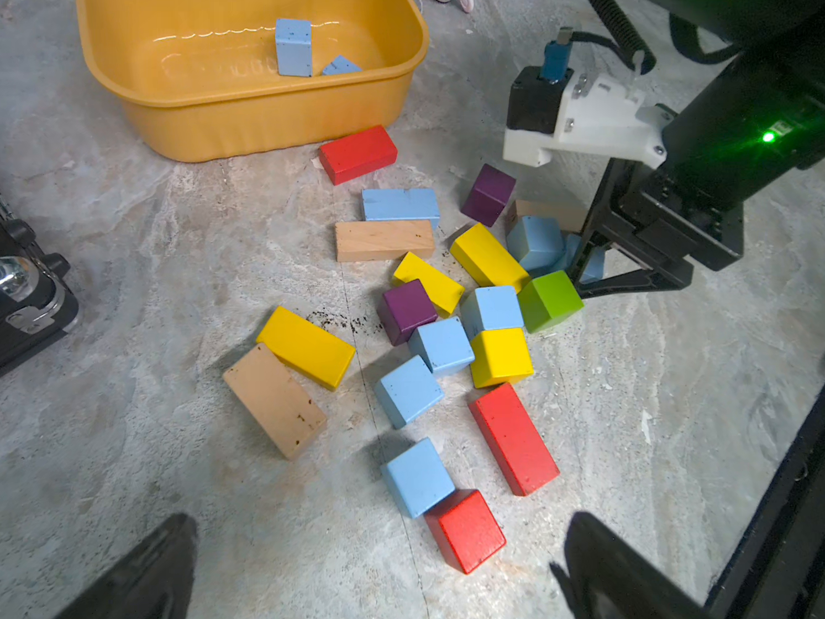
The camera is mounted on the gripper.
Moving straight along its axis, the tool tip reaches the level of the blue cube located at x=417, y=477 after 84 mm.
To grasp the blue cube located at x=417, y=477, the jaws have to slide right.
